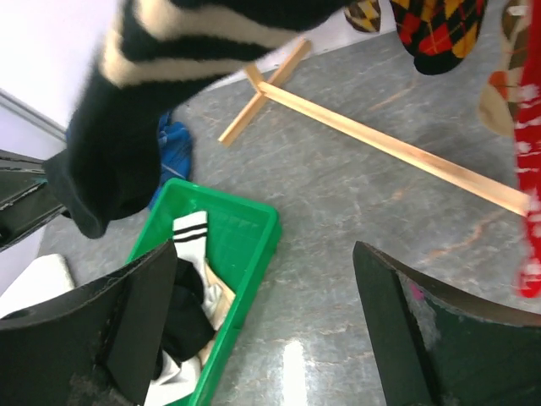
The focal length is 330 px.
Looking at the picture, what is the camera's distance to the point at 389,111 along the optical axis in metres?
0.553

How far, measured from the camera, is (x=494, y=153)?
1.506ft

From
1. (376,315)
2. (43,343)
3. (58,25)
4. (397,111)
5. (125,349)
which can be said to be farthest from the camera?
(58,25)

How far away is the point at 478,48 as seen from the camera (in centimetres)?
53.0

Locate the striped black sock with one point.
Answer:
(153, 85)

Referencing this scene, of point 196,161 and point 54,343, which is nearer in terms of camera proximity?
point 54,343

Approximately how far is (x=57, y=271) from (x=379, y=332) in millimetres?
775

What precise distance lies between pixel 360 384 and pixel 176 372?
0.271m

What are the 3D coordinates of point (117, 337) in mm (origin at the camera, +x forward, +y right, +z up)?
(90, -42, -37)

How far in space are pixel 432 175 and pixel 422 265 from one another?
13.4 centimetres

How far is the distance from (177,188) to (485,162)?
1.654 feet

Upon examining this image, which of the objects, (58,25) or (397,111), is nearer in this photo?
(397,111)

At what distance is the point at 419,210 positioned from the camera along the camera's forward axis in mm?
471

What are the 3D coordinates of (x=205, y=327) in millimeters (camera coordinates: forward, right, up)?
(490, -94, -184)

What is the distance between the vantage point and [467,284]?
1.353ft

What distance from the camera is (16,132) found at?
0.875 m

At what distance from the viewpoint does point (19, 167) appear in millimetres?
220

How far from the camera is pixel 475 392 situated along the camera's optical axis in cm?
6.6
